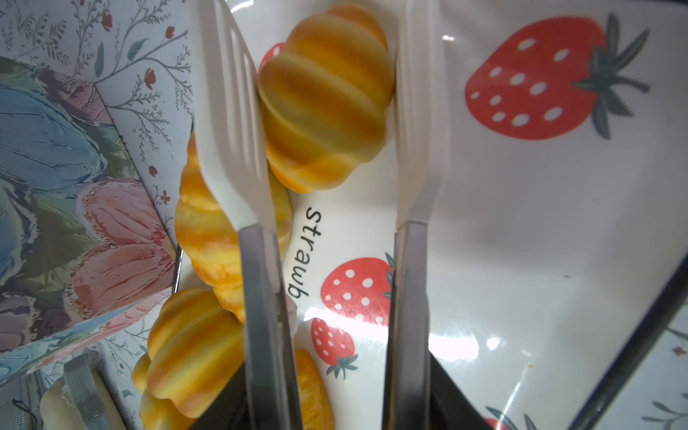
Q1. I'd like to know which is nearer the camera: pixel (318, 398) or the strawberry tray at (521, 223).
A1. the strawberry tray at (521, 223)

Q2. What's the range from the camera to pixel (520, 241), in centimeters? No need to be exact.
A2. roughly 12 cm

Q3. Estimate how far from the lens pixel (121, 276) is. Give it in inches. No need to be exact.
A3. roughly 7 in

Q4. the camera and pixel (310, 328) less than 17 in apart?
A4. yes

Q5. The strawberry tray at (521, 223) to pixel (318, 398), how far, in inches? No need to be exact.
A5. roughly 6 in

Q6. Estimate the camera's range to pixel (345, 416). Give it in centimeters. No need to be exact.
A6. roughly 17 cm

